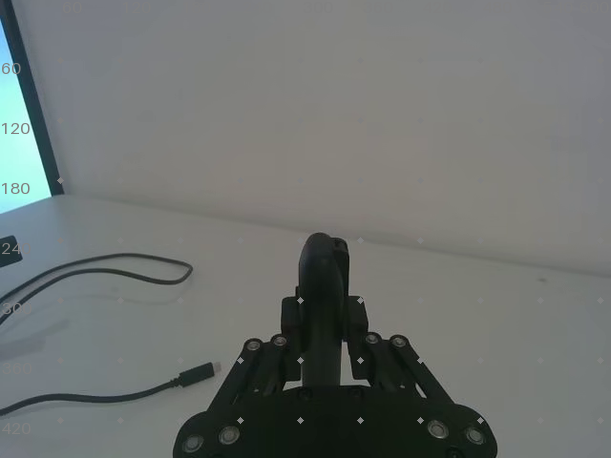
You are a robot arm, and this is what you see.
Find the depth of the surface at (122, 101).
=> It's roughly 702 mm from the lens.
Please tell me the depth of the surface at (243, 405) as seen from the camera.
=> It's roughly 108 mm from the lens.
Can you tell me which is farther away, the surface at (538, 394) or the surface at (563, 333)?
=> The surface at (563, 333) sits farther back.
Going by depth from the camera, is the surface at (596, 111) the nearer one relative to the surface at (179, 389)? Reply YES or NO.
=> NO
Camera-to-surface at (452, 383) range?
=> 342 mm or so.
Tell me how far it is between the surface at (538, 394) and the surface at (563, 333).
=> Straight line: 111 mm.
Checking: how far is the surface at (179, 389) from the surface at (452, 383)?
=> Straight line: 247 mm.
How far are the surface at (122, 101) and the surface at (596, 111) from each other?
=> ~752 mm
